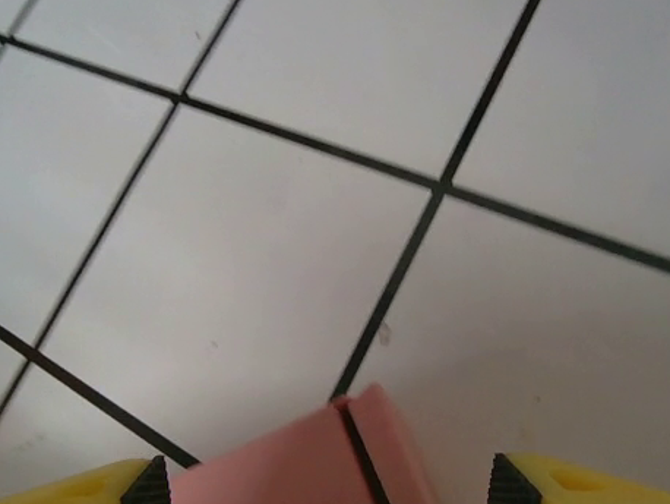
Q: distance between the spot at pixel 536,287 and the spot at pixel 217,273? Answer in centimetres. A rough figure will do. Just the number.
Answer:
9
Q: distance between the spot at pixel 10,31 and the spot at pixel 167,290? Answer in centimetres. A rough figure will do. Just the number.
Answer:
15
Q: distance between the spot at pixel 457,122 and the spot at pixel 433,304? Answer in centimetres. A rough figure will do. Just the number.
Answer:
5
